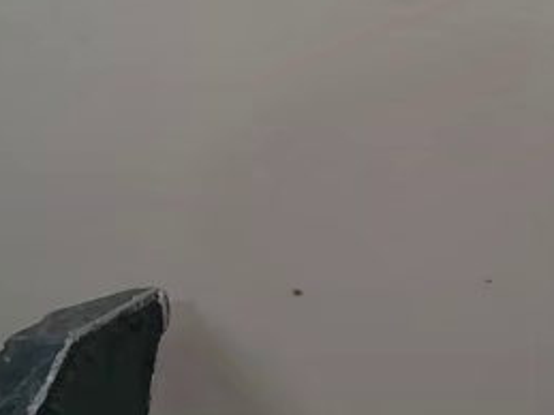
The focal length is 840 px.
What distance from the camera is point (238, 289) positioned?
0.108 metres

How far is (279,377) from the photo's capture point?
104 mm

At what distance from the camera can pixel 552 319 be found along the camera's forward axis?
0.101 metres

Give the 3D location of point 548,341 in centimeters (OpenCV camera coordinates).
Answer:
(3.4, 1.7, 10.0)

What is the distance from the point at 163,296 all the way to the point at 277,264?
1.5cm

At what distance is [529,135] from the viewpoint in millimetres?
109

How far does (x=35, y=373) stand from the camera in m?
0.075

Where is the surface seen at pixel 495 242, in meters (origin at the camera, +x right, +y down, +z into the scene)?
(0.028, 0.004, 0.105)

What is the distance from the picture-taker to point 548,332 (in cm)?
10.0

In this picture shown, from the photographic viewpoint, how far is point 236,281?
0.109 metres

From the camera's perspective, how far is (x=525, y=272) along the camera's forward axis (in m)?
0.103

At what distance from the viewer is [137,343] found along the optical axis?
0.097 m

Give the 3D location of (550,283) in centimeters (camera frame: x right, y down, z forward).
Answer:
(3.5, 1.0, 10.2)
